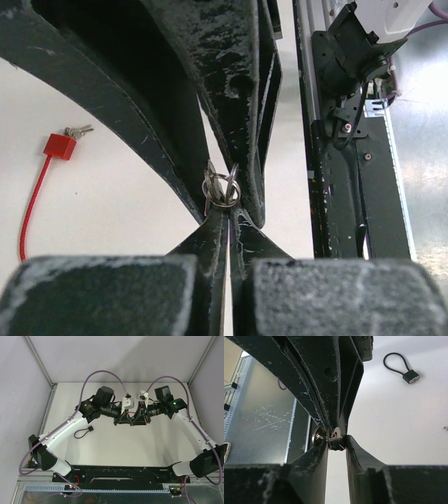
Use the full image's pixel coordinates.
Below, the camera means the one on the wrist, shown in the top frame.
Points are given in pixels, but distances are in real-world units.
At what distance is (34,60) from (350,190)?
44.4 centimetres

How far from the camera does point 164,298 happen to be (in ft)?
0.10

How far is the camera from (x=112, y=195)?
0.43 metres

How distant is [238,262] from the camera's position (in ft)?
0.25

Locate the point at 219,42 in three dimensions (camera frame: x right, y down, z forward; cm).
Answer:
(-0.1, -3.0, 7.2)

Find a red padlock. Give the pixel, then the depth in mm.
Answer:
[61, 146], 429 mm

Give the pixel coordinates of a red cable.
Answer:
(32, 203)

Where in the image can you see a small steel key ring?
(221, 191)

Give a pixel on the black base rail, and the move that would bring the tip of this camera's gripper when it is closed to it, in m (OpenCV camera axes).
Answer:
[354,176], offset (0.198, -0.006, 0.305)

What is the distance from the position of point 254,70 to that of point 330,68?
0.43 metres

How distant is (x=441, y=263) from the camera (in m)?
0.42

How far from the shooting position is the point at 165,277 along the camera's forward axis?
3.4 cm

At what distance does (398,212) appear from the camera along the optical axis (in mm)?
441

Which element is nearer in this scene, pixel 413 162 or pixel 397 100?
pixel 413 162

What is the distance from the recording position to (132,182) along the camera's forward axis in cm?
43.5

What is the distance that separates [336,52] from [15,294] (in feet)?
1.46

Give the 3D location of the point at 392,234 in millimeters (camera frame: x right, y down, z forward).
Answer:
(246, 98, 430)

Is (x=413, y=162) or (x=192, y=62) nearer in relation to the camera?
(x=192, y=62)

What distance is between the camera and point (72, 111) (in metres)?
0.46

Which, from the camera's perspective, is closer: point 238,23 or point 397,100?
point 238,23

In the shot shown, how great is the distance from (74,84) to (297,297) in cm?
8.4
